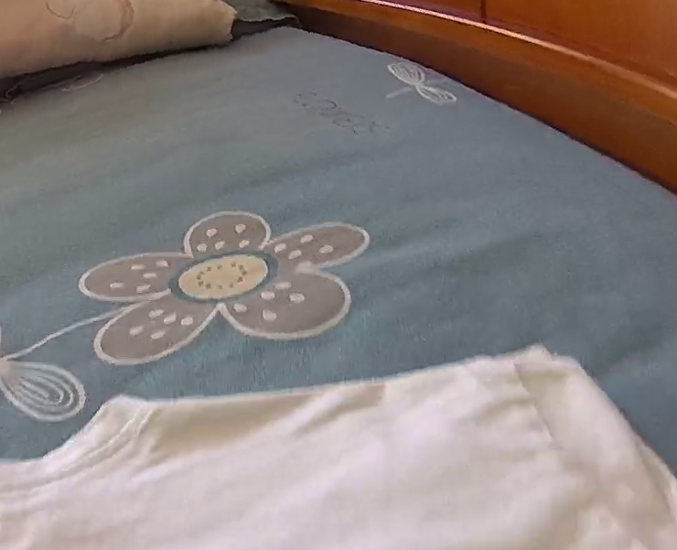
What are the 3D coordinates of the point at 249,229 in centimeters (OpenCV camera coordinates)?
(-5.3, -2.8, 41.1)

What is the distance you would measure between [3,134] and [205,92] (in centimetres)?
21.6

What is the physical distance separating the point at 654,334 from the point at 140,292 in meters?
0.265

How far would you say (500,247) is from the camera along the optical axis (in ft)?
1.205

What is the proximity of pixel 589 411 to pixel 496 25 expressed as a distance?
462 millimetres

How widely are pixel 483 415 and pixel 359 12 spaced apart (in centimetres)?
63.8

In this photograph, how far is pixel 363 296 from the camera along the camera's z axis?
1.095ft

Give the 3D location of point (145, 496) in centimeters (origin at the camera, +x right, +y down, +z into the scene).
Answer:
(-6.2, 7.0, 20.4)

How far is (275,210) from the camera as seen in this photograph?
42.5 cm

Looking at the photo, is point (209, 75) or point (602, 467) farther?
point (209, 75)

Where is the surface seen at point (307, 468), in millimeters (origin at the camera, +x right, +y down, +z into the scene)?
(-9, 62, 213)

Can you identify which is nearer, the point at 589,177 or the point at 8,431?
the point at 8,431

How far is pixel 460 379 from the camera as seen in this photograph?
0.242 meters

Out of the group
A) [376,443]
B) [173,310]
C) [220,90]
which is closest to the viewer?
[376,443]

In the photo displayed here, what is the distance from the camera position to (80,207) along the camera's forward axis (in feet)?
1.510

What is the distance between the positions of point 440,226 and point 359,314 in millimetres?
97

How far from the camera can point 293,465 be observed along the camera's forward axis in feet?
0.705

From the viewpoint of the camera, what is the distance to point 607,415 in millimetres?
215

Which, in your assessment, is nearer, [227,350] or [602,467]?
[602,467]

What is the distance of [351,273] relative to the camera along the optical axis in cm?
35.4

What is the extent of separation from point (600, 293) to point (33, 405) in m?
0.279

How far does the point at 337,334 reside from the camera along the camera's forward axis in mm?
310

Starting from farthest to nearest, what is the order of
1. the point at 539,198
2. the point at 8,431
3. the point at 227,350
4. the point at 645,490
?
the point at 539,198 → the point at 227,350 → the point at 8,431 → the point at 645,490
